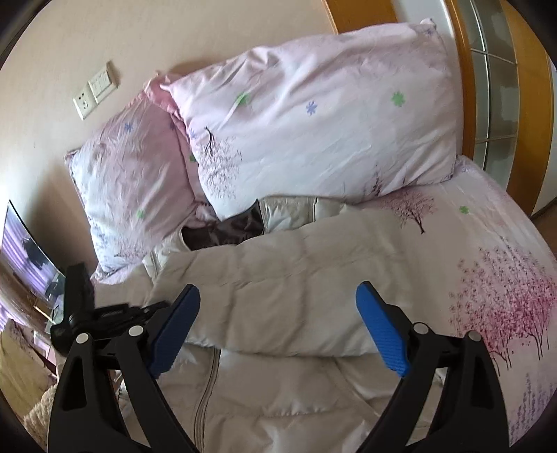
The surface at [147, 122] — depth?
14.6 in

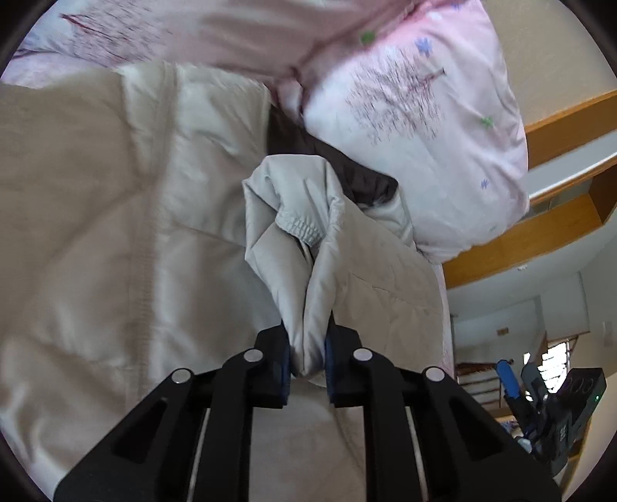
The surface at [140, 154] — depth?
4.7 in

